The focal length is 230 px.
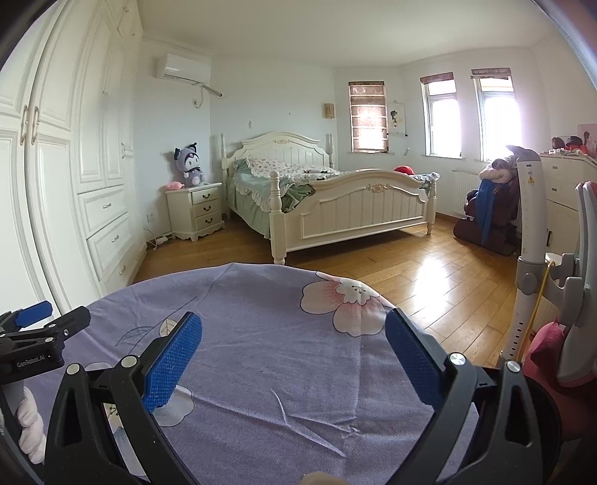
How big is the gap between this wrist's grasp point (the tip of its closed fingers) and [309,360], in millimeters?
119

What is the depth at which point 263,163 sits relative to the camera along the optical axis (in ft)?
10.090

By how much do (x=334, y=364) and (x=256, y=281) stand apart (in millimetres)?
193

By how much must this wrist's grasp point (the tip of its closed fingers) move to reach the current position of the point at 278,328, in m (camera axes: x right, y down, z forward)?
(-0.019, 0.060, 0.142)

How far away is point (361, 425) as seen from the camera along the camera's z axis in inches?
5.42

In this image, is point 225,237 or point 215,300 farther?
point 225,237

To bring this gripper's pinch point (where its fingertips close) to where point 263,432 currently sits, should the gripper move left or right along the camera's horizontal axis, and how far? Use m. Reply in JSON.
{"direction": "left", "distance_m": 0.025}

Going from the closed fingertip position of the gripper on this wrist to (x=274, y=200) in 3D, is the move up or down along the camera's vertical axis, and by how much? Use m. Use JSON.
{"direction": "up", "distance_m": 0.347}

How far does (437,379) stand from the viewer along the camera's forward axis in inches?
2.22

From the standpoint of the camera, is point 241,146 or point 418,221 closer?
point 418,221

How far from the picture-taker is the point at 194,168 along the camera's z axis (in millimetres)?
2520

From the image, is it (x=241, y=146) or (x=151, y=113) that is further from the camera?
(x=241, y=146)

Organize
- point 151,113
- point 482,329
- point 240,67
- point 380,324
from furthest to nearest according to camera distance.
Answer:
1. point 240,67
2. point 151,113
3. point 482,329
4. point 380,324

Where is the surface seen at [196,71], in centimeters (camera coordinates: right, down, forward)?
(-126.1, -233.7, 213.5)

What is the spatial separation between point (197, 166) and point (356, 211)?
6.666 feet

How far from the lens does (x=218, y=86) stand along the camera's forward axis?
2649 millimetres

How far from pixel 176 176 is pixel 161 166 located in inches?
9.69

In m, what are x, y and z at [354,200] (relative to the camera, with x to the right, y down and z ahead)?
(0.477, -0.378, 1.725)

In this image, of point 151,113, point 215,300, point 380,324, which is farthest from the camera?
point 151,113

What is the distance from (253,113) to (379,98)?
2.188m

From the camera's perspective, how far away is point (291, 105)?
3.203 m

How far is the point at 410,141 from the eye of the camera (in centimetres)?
314.4

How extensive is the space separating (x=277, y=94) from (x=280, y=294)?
146.72 inches

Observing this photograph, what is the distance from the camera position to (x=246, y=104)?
293.3 centimetres

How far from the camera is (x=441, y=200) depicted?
286.5 centimetres

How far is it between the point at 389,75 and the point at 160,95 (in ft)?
11.774

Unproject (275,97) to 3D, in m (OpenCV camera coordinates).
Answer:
(-0.277, -2.405, 3.064)
